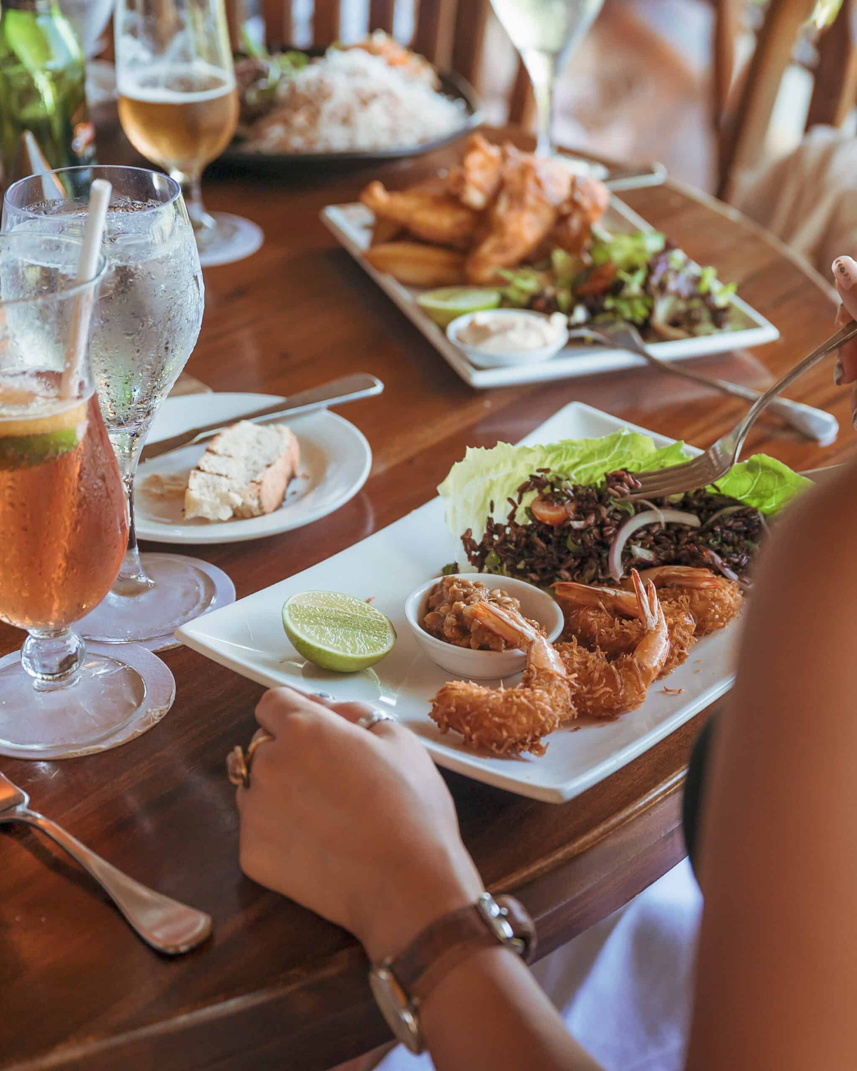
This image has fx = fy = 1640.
The rectangular serving platter at column 421, row 677 appears at a camera distance of 757 millimeters.
The drinking straw at column 81, row 277 is at a depth of 652 millimeters.
Looking through the camera, the silver fork at column 779, row 406 is about 1005 millimeters away.
